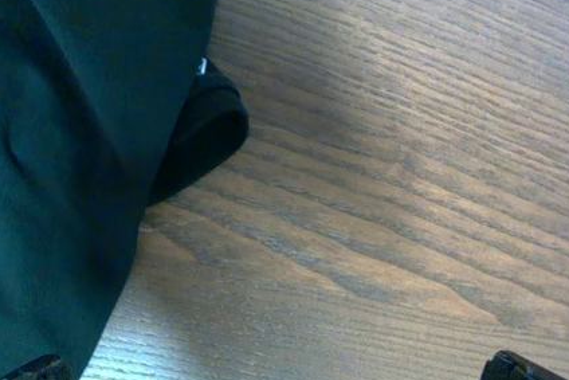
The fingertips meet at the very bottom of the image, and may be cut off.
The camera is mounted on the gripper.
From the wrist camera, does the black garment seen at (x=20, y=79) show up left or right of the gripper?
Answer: I'd say left.
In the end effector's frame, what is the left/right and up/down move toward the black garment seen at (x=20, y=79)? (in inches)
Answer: Aligning the claw with the black garment seen at (x=20, y=79) in the gripper's own frame takes 3.7 in left and 2.0 in up.
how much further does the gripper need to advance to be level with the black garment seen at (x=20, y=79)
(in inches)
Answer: The black garment seen at (x=20, y=79) is 3.7 in ahead.
